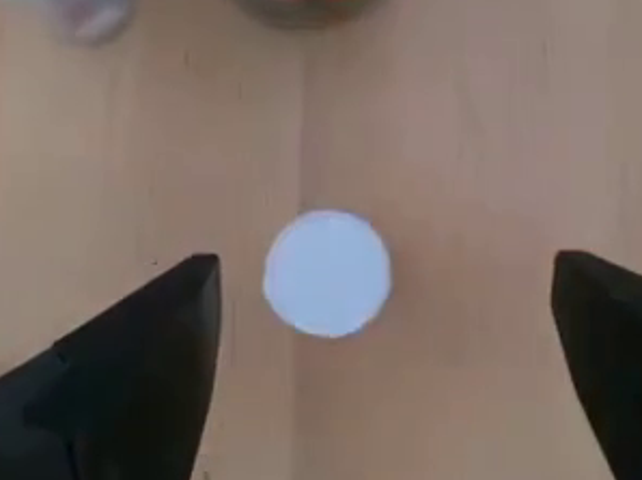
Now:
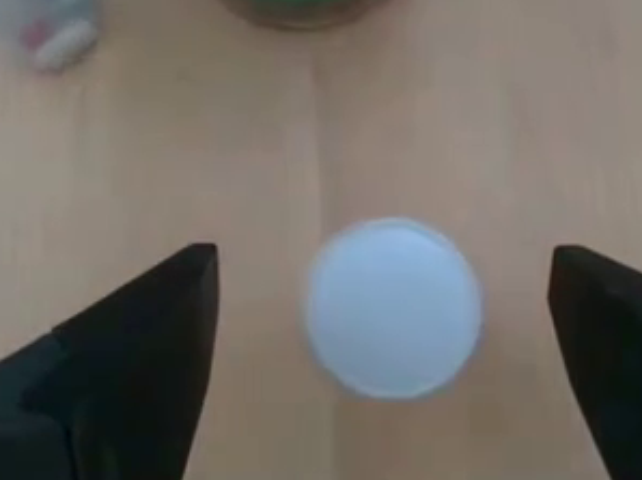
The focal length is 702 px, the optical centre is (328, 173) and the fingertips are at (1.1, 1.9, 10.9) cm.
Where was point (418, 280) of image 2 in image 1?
[348, 259]
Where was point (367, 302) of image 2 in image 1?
[310, 276]
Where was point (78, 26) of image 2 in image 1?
[114, 10]
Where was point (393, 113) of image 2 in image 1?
[366, 107]
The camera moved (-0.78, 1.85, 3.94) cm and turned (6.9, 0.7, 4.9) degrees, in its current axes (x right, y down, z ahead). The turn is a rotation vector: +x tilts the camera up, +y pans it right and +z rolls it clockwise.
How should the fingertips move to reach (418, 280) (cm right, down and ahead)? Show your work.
Match in image 1: (348, 259)
Lens distortion: small
With the camera's turn undone = (348, 259) rotated by (-6.9, -0.7, -4.9) degrees = (351, 345)
Parallax in x = 351 - 418 = -67 px
Pixels from centre = 351 - 328 = 23 px
Depth = (focal length * move right - pixels from centre * move ahead) / parallax = (702 * (-0.78) - 23 * 3.94) / (-67) = (-547.56 - 90.62) / (-67) = -638.18 / (-67) = 9.5 cm
Right of the camera = (x - centre x) * depth / focal length = (418 - 328) * 9.5 / 702 = 1.2 cm
Down from the camera = (y - centre y) * depth / focal length = (280 - 173) * 9.5 / 702 = 1.4 cm
From the fingertips = (right, down, depth) - fingertips = (1.2, 1.4, 9.5) - (1.1, 1.9, 10.9) = (0.1, -0.5, -1.4) cm
Would the fingertips close on that exact spot? yes
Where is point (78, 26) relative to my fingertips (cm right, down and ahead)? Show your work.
Match in image 1: (114, 10)
Lens distortion: small
With the camera's turn undone = (114, 10) rotated by (-6.9, -0.7, -4.9) degrees = (99, 115)
Parallax in y = 115 - 26 = 89 px
Pixels from centre = 115 - 173 = -58 px
Depth = (focal length * move down - pixels from centre * move ahead) / parallax = (702 * 1.85 - (-58) * 3.94) / 89 = (1298.7 - (-228.52)) / 89 = 1527.22 / 89 = 17.2 cm
Right of the camera = (x - centre x) * depth / focal length = (78 - 328) * 17.2 / 702 = -6.1 cm
Down from the camera = (y - centre y) * depth / focal length = (26 - 173) * 17.2 / 702 = -3.6 cm
From the fingertips = (right, down, depth) - fingertips = (-6.1, -3.6, 17.2) - (1.1, 1.9, 10.9) = (-7.2, -5.5, 6.3) cm
Would the fingertips close on that exact spot? no
